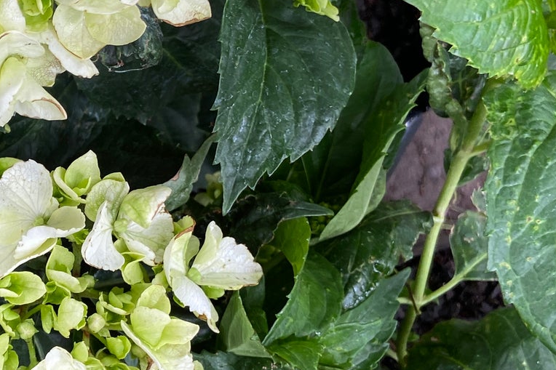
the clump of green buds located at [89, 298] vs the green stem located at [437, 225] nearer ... the clump of green buds
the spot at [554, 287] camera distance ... 50.2 centimetres
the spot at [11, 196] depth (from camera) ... 46.2 centimetres
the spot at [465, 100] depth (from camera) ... 58.5 centimetres
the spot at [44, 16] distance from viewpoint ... 44.1 centimetres
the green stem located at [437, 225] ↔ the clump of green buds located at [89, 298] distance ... 19.1 centimetres
